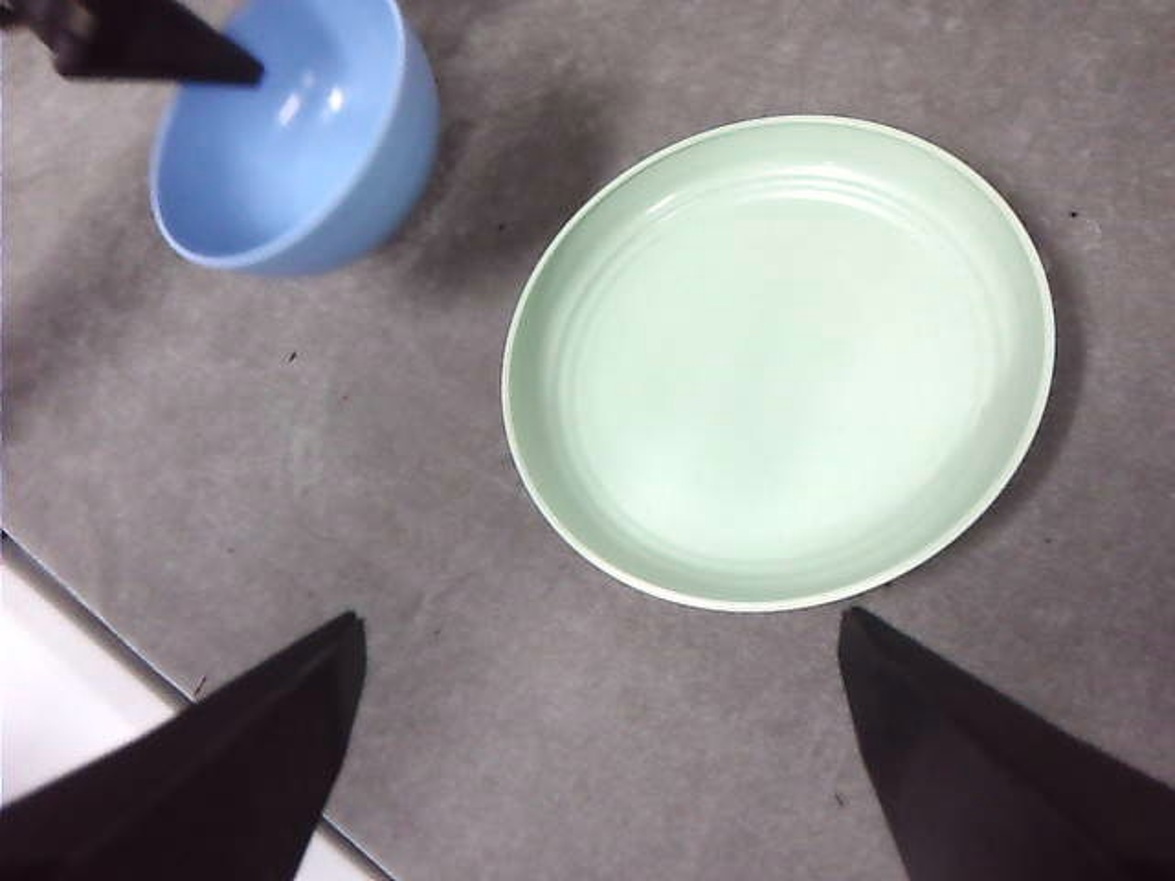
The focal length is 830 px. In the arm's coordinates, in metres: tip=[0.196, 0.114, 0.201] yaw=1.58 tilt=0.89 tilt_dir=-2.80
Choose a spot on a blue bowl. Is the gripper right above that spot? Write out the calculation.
Blue bowl: at (287, 175)
Where the gripper would land: (798, 752)
Error right in the picture ~ -0.203 m
Error up in the picture ~ 0.253 m
Picture right, in the arm's axes = (cos(yaw), sin(yaw)) = (cos(1.58), sin(1.58)) = (-0.009, 1.000)
Picture up, in the arm's axes = (-sin(yaw), cos(yaw)) = (-1.000, -0.009)
Move = error right * picture right + error up * picture up = -0.203 * (-0.009, 1.000) + 0.253 * (-1.000, -0.009) = (-0.251, -0.205) m
New position = tip + move = (0.196, 0.114) + (-0.251, -0.205) = (-0.055, -0.091) m
Length of the move = sqrt((-0.251)**2 + (-0.205)**2) = 0.324 m
Lined up (within 0.02 m)? 0.324 >= 0.02, so no
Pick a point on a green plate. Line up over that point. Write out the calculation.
Green plate: at (777, 371)
Where the gripper would land: (798, 752)
Error right in the picture ~ 0.007 m, ignoring height (the point only appears left of the landing spot because of the viewpoint)
Error up in the picture ~ 0.137 m
Picture right, in the arm's axes = (cos(yaw), sin(yaw)) = (cos(1.58), sin(1.58)) = (-0.009, 1.000)
Picture up, in the arm's axes = (-sin(yaw), cos(yaw)) = (-1.000, -0.009)
Move = error right * picture right + error up * picture up = 0.007 * (-0.009, 1.000) + 0.137 * (-1.000, -0.009) = (-0.137, 0.006) m
New position = tip + move = (0.196, 0.114) + (-0.137, 0.006) = (0.059, 0.120) m
Length of the move = sqrt((-0.137)**2 + 0.006**2) = 0.137 m
Lined up to begin with (within 0.02 m)? 0.137 >= 0.02, so no
